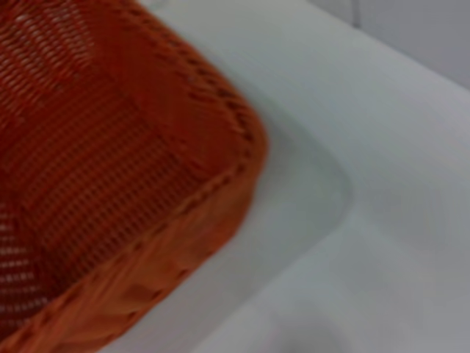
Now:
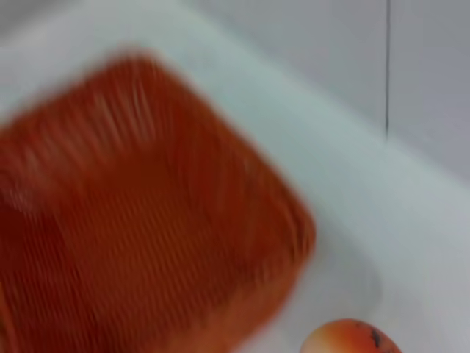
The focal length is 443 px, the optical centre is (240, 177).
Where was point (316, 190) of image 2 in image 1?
[285, 107]
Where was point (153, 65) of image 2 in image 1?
out of view
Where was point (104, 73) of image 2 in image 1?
out of view
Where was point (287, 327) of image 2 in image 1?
[256, 257]
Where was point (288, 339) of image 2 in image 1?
[257, 269]
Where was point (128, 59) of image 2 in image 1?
out of view
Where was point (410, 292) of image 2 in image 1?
[387, 210]
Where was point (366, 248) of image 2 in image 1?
[340, 166]
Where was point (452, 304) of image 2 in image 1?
[433, 219]
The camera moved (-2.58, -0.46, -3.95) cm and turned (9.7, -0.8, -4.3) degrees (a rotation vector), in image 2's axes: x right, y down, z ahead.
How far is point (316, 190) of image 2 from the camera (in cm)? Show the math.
In image 1: (285, 107)
Lens distortion: small
With the camera's turn undone = (285, 107) rotated by (-9.7, 0.8, 4.3) degrees = (293, 186)
Shift in x = 293 − 316 = -23 px
Pixels from centre = 293 − 240 = 53 px
Depth = (focal length × move right − pixels from centre × move ahead) / shift = (443 × (-2.58) − 53 × (-3.95)) / (-23) = (-1142.94 − (-209.35)) / (-23) = -933.59 / (-23) = 40.6 cm
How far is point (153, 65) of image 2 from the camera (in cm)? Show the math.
In image 1: out of view, so can't triangulate
Estimated depth ≈ 40.9 cm
